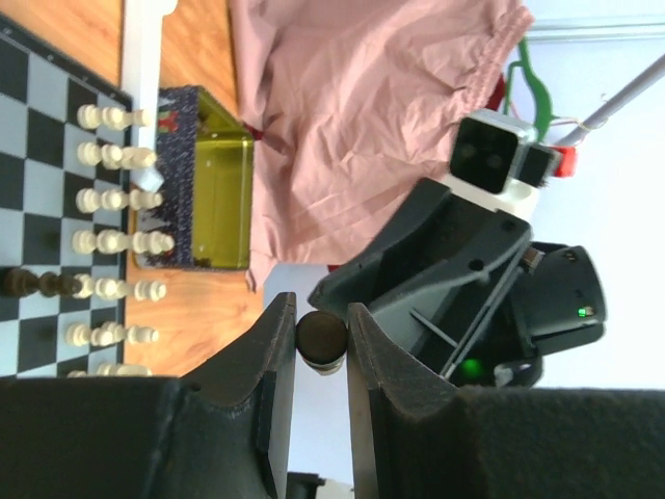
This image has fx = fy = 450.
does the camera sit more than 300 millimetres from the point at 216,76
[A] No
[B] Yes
B
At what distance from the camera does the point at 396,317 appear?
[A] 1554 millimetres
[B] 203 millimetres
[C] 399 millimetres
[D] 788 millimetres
B
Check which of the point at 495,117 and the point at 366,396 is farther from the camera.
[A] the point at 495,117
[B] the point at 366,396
A
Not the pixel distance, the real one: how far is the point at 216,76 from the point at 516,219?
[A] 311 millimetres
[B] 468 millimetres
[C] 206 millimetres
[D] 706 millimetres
B
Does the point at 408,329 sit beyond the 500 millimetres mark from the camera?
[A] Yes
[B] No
B
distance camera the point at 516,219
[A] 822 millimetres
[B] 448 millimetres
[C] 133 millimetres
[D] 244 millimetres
D
